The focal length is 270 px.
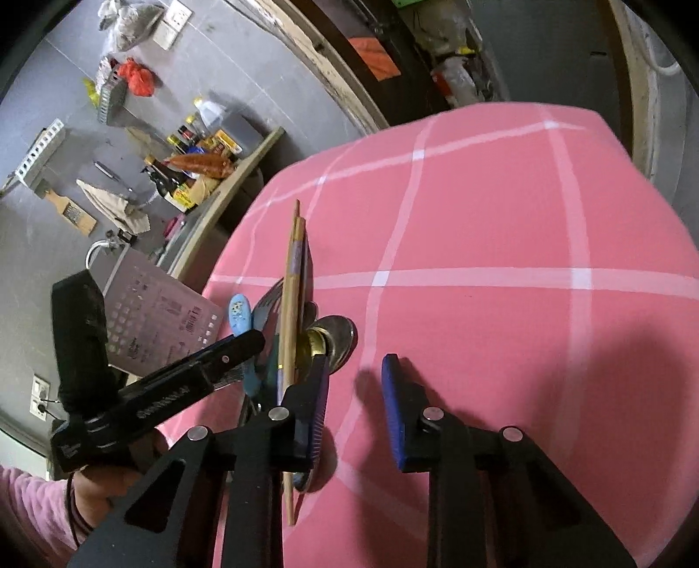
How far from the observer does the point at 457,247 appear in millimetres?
120

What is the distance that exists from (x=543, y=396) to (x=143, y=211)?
44.07 inches

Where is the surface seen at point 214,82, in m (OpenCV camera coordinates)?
(-0.383, -0.595, 0.503)

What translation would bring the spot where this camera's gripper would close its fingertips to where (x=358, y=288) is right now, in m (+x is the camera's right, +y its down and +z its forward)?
(0.003, -0.040, 0.026)

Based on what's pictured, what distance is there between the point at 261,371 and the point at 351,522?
117 mm

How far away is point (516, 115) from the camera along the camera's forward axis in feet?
0.42

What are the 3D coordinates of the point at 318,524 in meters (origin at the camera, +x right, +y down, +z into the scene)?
(-0.016, 0.115, 0.097)

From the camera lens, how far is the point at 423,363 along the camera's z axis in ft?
0.36

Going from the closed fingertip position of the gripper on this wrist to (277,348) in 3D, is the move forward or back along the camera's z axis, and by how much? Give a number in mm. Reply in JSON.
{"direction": "forward", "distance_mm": 44}

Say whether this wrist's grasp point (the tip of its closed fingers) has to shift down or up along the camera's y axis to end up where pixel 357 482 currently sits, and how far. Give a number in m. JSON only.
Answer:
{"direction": "down", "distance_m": 0.049}

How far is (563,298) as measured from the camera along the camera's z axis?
7.7 cm

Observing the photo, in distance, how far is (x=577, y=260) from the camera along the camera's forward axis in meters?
0.08

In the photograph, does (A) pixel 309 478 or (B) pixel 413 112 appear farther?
(B) pixel 413 112

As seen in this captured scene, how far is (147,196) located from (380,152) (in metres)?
1.02

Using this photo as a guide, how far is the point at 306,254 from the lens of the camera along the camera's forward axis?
0.21 m

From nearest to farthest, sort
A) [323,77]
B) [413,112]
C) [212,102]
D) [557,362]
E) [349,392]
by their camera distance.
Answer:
[557,362]
[349,392]
[323,77]
[212,102]
[413,112]

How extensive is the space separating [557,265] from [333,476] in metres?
0.14

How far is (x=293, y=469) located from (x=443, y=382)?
0.07m

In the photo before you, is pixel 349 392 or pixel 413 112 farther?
pixel 413 112

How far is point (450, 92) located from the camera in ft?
3.34

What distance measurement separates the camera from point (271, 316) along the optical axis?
19.5cm

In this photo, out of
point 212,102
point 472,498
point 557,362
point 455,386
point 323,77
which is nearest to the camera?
point 472,498

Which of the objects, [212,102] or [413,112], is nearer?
[212,102]

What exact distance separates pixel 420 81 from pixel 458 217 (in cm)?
132.9

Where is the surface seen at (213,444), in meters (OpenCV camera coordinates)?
(-0.041, 0.045, 0.064)

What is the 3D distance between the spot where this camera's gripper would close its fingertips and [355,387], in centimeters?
1.0

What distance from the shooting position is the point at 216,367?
144 millimetres
